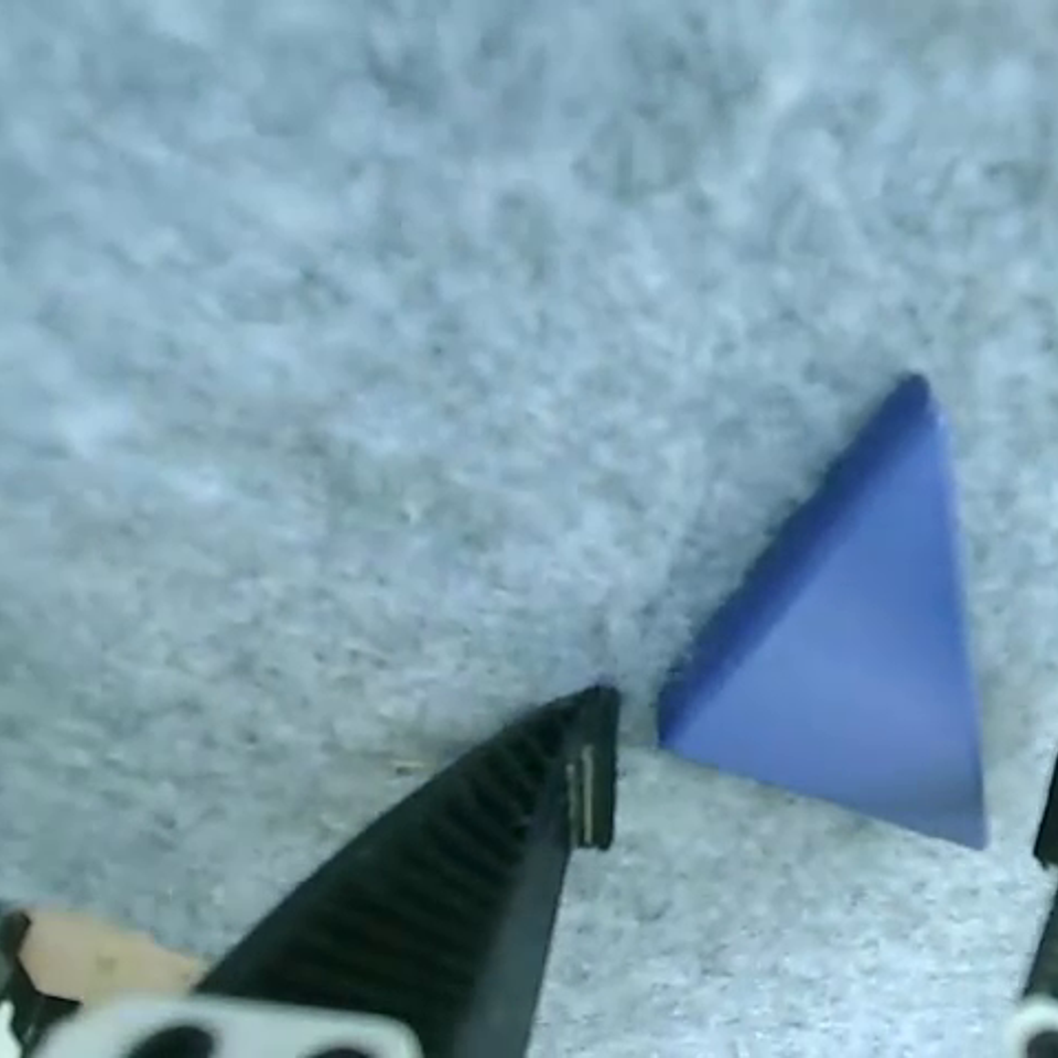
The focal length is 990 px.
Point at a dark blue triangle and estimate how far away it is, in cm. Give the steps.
Location: (849, 618)
Edge pixels: (704, 625), (966, 610)
Span in pixels = sqrt((966 - 704)^2 + (625 - 610)^2) = 262 px
True span: about 2.7 cm
Depth = focal length * true span / span in pixels = 990 * 2.7 / 262 = 10.2 cm
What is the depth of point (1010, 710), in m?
0.123
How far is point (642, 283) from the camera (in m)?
0.081
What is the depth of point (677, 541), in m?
0.099
